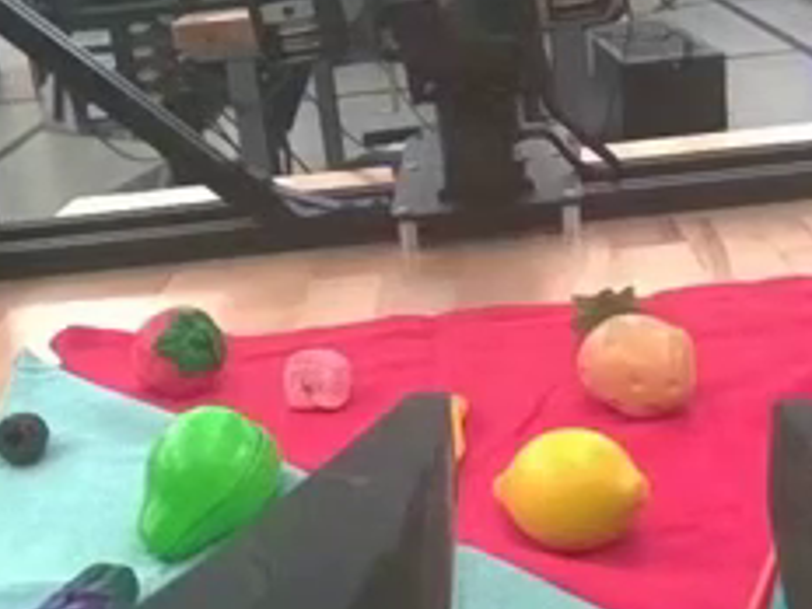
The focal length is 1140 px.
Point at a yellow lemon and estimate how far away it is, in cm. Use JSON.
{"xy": [572, 484], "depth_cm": 40.4}
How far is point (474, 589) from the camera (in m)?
0.39
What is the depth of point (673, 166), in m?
0.80
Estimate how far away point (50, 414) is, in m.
0.55
